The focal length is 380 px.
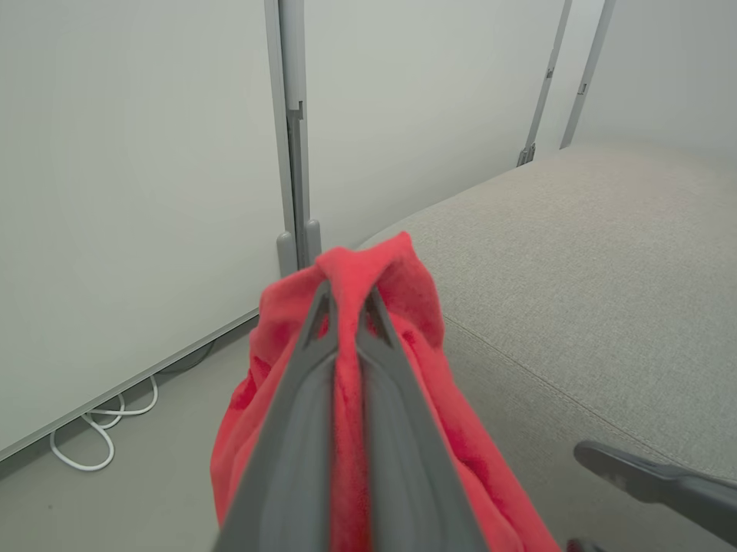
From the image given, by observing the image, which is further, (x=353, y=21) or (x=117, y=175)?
(x=353, y=21)

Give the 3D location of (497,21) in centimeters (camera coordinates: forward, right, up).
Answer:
(99.3, 35.4, 69.5)

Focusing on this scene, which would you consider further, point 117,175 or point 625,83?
point 625,83

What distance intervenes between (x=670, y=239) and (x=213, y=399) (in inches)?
33.56

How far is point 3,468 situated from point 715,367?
1.05m

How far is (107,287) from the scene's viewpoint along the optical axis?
1.907 feet

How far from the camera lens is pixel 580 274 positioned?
49.7cm

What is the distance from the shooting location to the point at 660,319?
17.07 inches

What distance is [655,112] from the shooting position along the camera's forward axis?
114.1cm

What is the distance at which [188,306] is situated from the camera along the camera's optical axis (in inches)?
28.05

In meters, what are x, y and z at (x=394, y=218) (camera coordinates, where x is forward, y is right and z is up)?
(1.095, 0.079, 0.170)

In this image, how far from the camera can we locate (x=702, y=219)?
63.5 cm

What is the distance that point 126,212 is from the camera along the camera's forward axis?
21.83 inches

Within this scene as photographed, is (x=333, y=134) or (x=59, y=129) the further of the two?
(x=333, y=134)

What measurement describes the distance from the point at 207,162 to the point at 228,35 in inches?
7.82

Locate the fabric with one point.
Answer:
(403,306)

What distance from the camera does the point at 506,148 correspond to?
138.2 cm

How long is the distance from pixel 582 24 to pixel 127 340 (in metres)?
1.58
